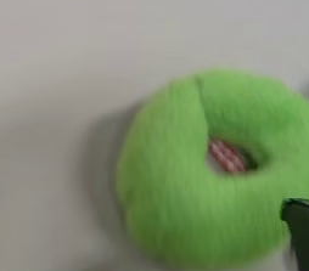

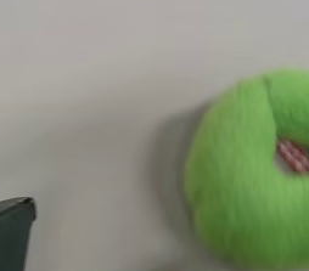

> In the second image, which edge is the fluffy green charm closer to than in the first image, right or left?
right
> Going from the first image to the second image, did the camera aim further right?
no
